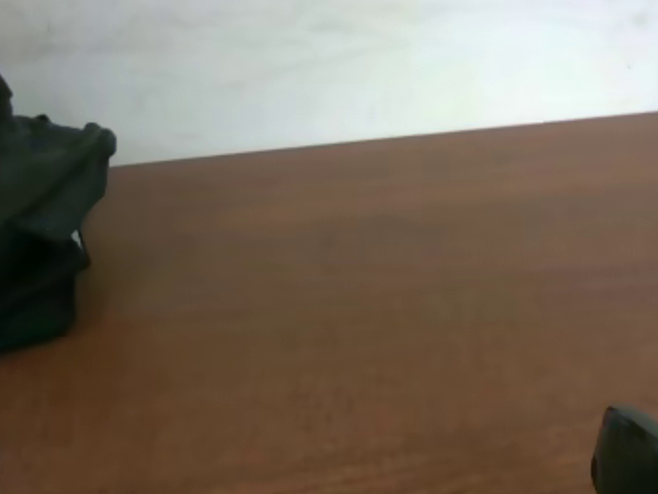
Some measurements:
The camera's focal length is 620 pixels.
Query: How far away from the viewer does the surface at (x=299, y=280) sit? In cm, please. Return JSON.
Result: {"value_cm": 43.1}
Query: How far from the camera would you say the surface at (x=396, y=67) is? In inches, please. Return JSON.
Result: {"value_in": 23.5}
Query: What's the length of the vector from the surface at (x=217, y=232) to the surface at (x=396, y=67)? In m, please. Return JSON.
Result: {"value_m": 0.247}
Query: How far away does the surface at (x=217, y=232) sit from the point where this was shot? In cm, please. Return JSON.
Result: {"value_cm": 48.9}
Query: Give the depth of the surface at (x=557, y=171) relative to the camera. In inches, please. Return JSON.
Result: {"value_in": 21.8}
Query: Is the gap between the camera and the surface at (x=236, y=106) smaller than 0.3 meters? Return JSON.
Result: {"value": false}
